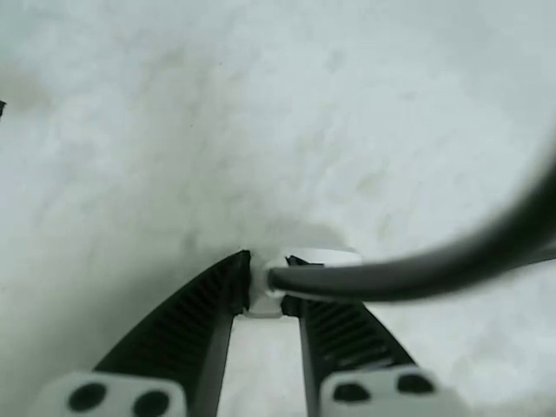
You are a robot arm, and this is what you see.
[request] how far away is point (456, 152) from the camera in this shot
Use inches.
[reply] roughly 6.9 inches
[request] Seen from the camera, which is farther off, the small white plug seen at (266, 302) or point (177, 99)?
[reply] point (177, 99)
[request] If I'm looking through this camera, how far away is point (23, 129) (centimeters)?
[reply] roughly 17.0 centimeters
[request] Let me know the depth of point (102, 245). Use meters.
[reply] roughly 0.159 meters
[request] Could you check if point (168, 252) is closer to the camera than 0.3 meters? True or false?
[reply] true
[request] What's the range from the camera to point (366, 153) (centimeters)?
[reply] roughly 17.4 centimeters
